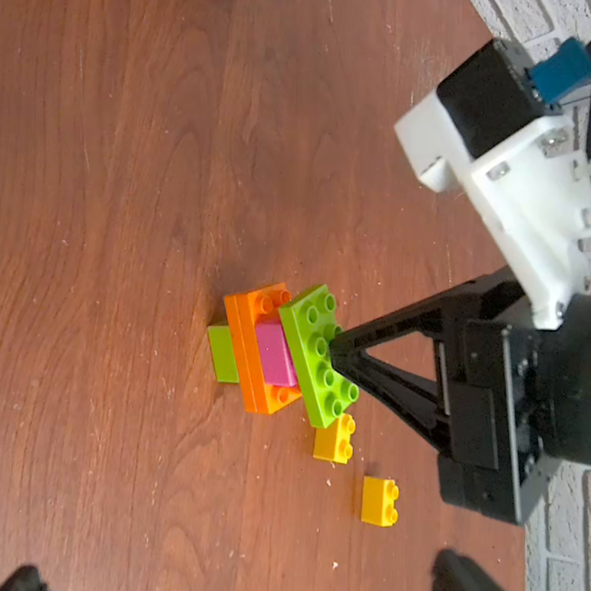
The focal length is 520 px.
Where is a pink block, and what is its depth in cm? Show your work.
Position in the image: (278, 371)
Endpoints: (269, 321), (281, 385)
Span in the image = sqrt((281 - 269)^2 + (385 - 321)^2) = 65 px
True span ≈ 3.3 cm
Distance = focal length * true span / span in the image = 520 * 3.3 / 65 = 26.4 cm
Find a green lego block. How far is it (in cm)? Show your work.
Position in the image: (308, 319)
Endpoints: (303, 293), (337, 417)
Span in the image = sqrt((337 - 303)^2 + (417 - 293)^2) = 129 px
True span ≈ 6.7 cm
Distance = focal length * true span / span in the image = 520 * 6.7 / 129 = 27.0 cm
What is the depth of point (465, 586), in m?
0.085
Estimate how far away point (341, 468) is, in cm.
38.7
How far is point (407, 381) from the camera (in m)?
0.239
